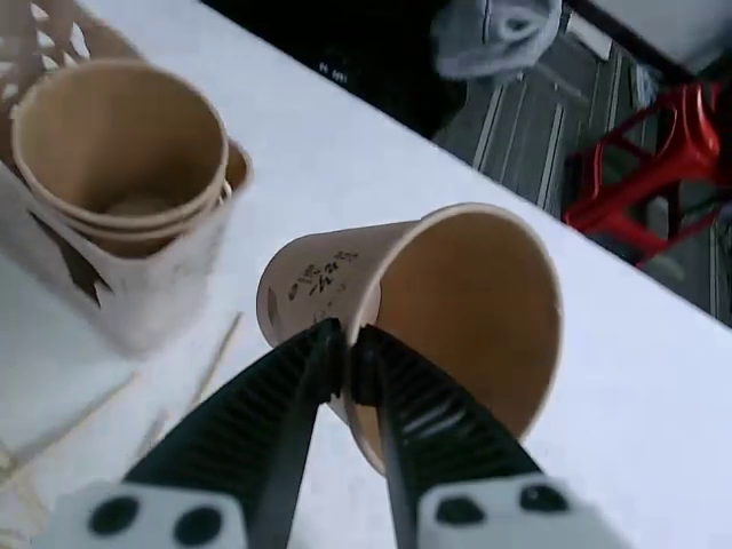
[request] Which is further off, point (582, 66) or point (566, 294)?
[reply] point (582, 66)
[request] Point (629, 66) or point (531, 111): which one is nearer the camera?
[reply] point (531, 111)
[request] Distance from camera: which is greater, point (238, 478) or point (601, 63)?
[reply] point (601, 63)
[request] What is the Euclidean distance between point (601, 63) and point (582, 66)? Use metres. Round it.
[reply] 0.1
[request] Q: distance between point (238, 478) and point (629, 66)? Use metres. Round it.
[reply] 2.3
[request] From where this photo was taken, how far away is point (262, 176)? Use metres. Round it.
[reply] 0.4
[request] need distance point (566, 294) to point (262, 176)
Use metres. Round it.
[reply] 0.3
